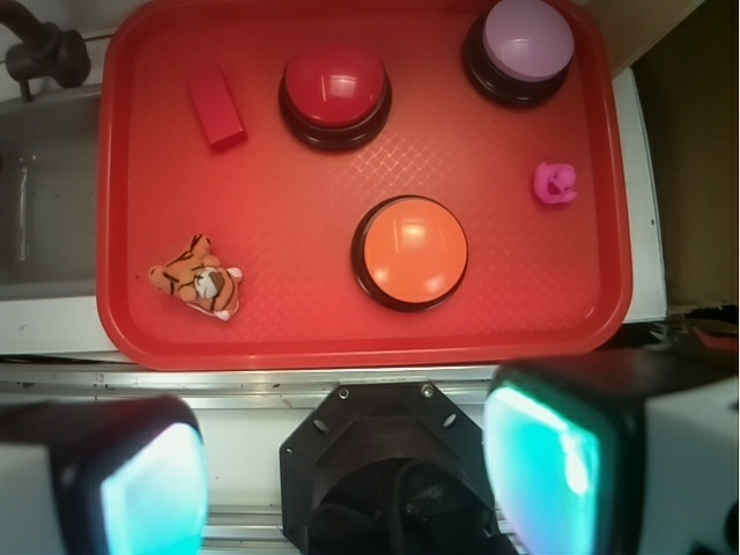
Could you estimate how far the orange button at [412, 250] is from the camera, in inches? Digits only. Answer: 9.8
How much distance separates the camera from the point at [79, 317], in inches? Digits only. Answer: 11.0
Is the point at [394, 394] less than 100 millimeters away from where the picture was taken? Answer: No
